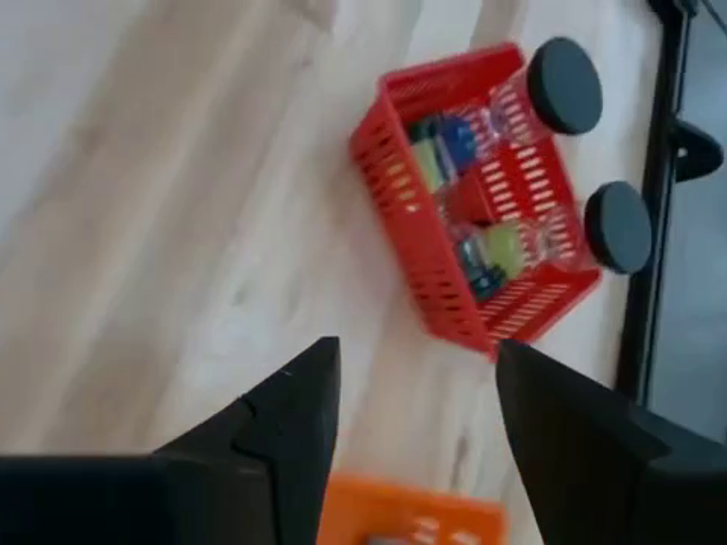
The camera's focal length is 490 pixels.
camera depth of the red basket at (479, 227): 29.8 cm
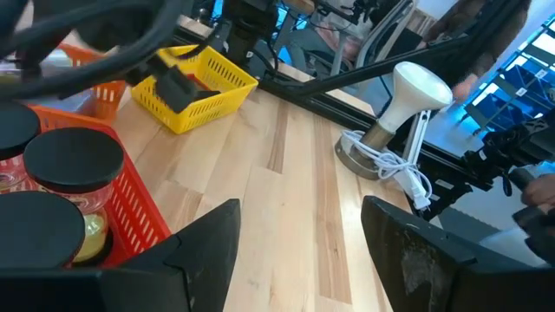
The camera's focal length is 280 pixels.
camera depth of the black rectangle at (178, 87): 24.1 cm
